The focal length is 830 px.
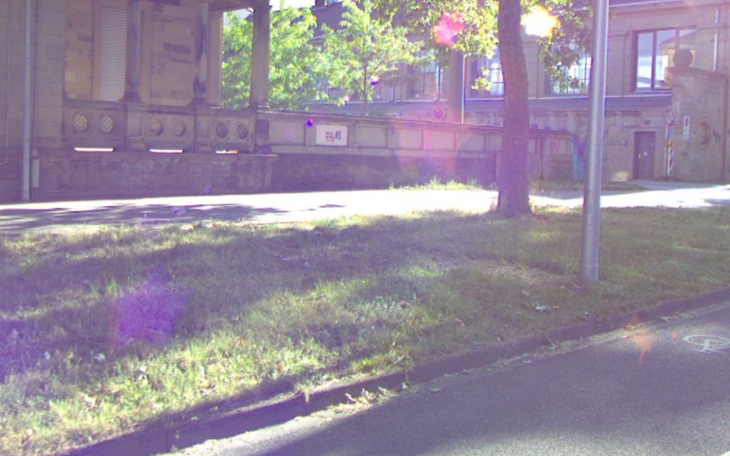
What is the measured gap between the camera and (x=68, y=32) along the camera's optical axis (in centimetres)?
1603

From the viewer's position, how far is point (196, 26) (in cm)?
1639

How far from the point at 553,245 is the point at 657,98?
91.9ft

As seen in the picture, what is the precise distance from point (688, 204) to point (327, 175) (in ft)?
26.2

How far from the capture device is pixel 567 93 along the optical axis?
43504 millimetres

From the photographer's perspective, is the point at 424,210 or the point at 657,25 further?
the point at 657,25

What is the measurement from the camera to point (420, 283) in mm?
7903

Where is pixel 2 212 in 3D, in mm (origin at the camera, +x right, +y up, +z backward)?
(-5139, 180, -11162)

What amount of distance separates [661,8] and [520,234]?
3180 cm

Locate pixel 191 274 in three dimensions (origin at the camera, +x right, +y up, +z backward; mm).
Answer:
(-1619, -421, -7603)

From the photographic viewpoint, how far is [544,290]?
7.57m

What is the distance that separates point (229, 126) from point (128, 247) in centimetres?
885

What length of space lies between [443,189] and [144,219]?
10.4m

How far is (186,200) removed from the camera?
14.5m

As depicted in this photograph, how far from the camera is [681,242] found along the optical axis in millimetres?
12648

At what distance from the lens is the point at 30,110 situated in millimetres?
13466

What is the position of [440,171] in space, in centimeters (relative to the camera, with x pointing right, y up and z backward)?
(199, 149, -2318)

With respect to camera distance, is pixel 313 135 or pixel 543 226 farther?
pixel 313 135

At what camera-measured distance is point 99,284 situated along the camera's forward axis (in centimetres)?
693

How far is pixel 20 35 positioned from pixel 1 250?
689 cm

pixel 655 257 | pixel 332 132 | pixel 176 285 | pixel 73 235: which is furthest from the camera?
pixel 332 132

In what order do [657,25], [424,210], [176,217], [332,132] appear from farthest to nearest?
[657,25]
[332,132]
[424,210]
[176,217]

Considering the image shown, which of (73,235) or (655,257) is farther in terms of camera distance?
(655,257)
